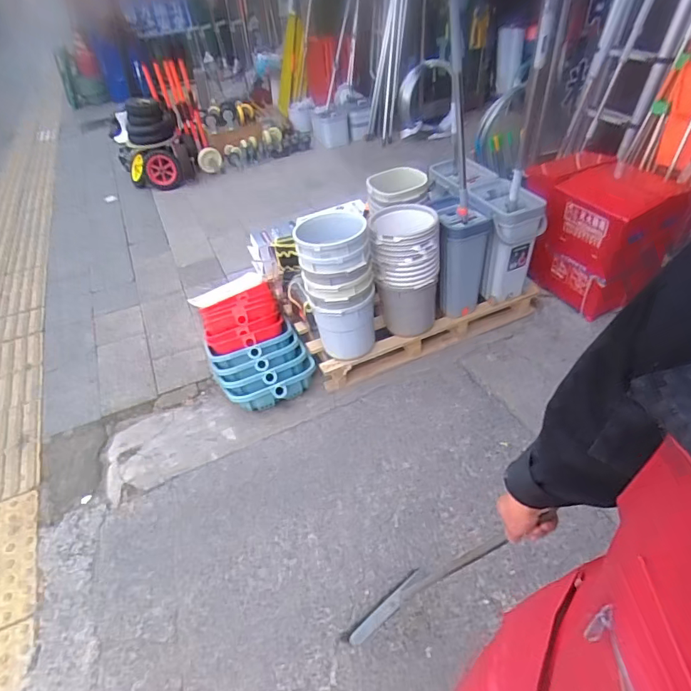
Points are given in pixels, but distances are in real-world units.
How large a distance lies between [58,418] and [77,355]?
13.25 inches

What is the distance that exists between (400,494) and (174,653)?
0.747 meters

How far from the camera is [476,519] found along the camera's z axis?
1.406 meters

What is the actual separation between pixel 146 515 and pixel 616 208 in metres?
2.229

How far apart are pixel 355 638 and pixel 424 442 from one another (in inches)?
26.53

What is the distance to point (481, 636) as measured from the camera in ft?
3.896

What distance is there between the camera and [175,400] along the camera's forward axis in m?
1.905

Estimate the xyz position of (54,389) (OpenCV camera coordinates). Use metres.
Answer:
(-1.180, 0.175, 1.910)

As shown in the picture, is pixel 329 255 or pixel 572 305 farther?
pixel 572 305

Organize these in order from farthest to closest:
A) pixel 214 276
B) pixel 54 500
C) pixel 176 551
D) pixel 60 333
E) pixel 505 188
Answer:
pixel 214 276
pixel 60 333
pixel 505 188
pixel 54 500
pixel 176 551

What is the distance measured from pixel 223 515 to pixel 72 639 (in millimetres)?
493

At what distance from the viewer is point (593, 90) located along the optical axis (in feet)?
7.718

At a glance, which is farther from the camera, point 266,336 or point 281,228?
point 281,228

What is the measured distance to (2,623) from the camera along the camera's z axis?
1354 millimetres

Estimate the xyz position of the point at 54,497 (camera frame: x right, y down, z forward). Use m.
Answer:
(-0.982, 0.514, 1.596)

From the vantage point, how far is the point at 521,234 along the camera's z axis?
1729 millimetres

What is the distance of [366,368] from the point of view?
180.6 centimetres

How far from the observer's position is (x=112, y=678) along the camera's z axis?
3.950 feet

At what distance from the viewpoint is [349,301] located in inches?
64.40

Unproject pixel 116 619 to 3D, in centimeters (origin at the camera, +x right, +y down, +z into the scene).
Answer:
(-63.1, 75.5, 130.6)

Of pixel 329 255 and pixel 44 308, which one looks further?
pixel 44 308

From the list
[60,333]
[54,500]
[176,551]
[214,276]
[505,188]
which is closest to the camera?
[176,551]

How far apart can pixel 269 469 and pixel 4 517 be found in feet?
2.886
